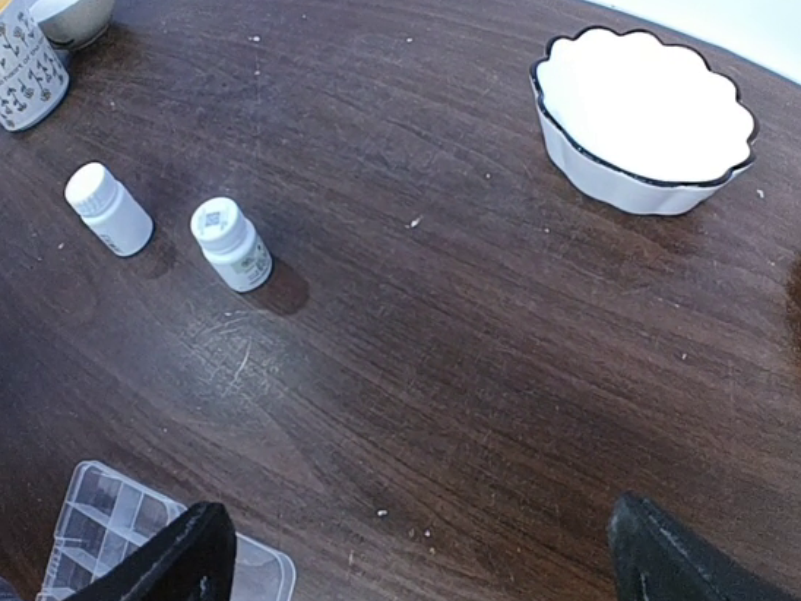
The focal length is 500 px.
Would the scalloped white bowl at column 648, row 132 be in the half of this photo touching the neighbouring image if the neighbour went on the right?
1. no
2. yes
2.
For 'the gripper does not have the small white bottle at column 95, row 195 on its ___ side' to be accurate in the camera view, which word goes in the blank, right or left?
1. left
2. right
2.
Sliding the camera sideways to get the small white bottle at column 95, row 195 out of the shot quickest, which way should it move, right or left?
1. right
2. left
1.
Which half of the photo could you skip when looking for the scalloped white bowl at column 648, row 132, right or left?
1. right
2. left
2.
